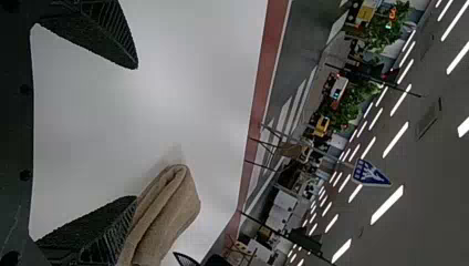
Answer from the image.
Compute the real length of the blue sign. Round it. Use a full sentence.
=> The estimated length of the blue sign is 0.5 m.
